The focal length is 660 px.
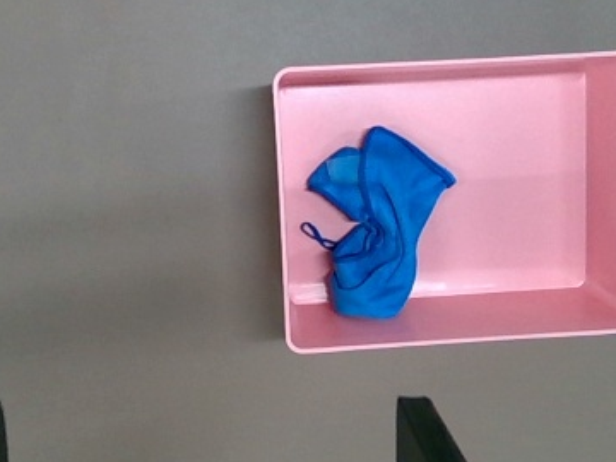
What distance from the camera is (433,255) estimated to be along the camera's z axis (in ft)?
2.21

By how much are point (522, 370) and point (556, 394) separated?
0.04 m

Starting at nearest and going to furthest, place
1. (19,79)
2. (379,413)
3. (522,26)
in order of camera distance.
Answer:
(19,79)
(522,26)
(379,413)

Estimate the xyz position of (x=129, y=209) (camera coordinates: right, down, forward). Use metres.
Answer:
(-0.175, -0.021, 0.635)

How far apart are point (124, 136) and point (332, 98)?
8.03 inches

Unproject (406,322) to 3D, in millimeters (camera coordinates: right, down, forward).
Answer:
(89, 82, 627)

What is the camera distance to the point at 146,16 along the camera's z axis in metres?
0.60

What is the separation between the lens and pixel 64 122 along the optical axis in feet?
2.00

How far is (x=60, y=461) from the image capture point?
0.68 m

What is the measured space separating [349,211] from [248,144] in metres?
0.12

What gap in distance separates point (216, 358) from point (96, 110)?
0.27 meters

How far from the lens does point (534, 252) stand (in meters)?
0.68

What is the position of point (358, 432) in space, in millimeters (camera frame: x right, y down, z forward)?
(50, 204, 706)

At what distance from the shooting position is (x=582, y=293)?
0.68 m

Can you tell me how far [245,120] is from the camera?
2.063ft

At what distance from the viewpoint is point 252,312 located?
2.193ft

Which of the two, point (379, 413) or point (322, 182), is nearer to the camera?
point (322, 182)

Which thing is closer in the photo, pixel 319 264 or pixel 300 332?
pixel 300 332

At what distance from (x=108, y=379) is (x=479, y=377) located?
37.7 cm

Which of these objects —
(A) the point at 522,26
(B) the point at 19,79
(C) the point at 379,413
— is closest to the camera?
(B) the point at 19,79

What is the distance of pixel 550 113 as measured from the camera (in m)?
0.66

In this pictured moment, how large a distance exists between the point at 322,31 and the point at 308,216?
179 mm

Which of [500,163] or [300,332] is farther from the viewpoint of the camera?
[500,163]
